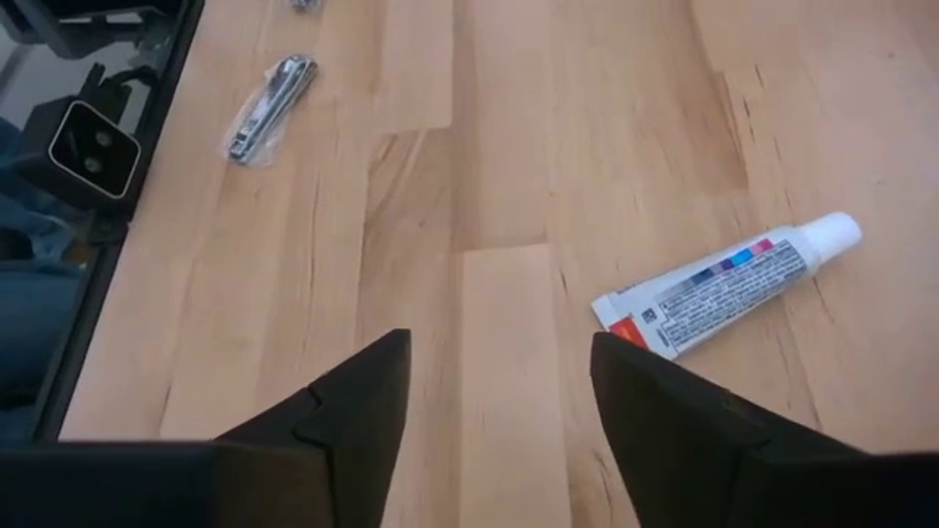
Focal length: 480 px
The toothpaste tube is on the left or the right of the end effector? right
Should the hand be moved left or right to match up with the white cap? right
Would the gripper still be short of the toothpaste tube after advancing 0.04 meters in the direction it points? yes
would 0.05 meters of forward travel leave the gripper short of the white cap yes
